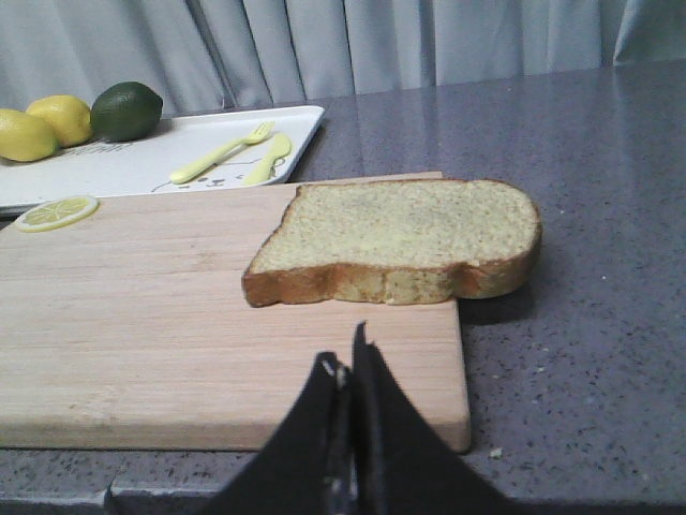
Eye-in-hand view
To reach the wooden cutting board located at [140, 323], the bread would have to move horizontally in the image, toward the left.
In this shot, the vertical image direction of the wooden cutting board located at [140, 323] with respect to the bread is down.
